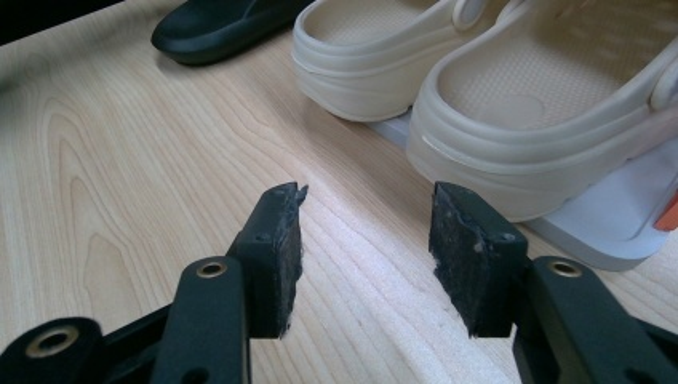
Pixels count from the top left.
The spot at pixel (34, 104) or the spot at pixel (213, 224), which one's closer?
spot at pixel (213, 224)
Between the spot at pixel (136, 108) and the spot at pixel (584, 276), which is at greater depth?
spot at pixel (136, 108)
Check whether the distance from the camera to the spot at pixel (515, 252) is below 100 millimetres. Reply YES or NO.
YES.
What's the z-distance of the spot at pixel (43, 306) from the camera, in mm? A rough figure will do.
186
